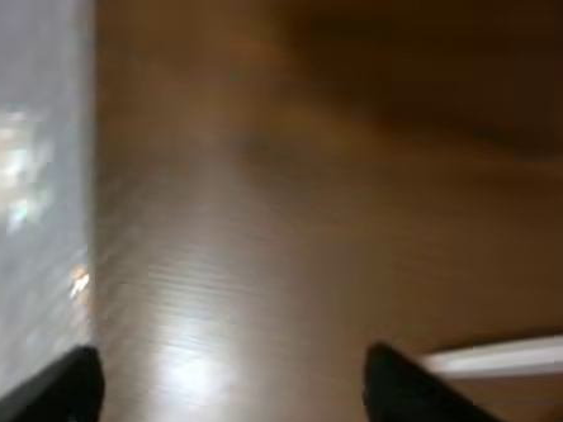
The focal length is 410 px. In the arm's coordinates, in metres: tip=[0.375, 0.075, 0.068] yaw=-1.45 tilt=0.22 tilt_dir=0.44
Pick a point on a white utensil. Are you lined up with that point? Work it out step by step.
White utensil: pixel (534, 355)
Where the gripper would land: (240, 265)
Gap right in the picture: about 0.127 m
Gap up in the picture: about -0.037 m
Picture right, in the arm's axes = (cos(yaw), sin(yaw)) = (cos(-1.45), sin(-1.45)) = (0.121, -0.993)
Picture up, in the arm's axes = (-sin(yaw), cos(yaw)) = (0.993, 0.121)
Move = gap right * picture right + gap up * picture up = 0.127 * (0.121, -0.993) + (-0.037) * (0.993, 0.121) = (-0.021, -0.131) m
Goal = tip + move = (0.375, 0.075) + (-0.021, -0.131) = (0.354, -0.056) m
Distance to move = sqrt((-0.021)^2 + (-0.131)^2) = 0.133 m
Lined up (within 0.02 m)? 0.133 >= 0.02, so no
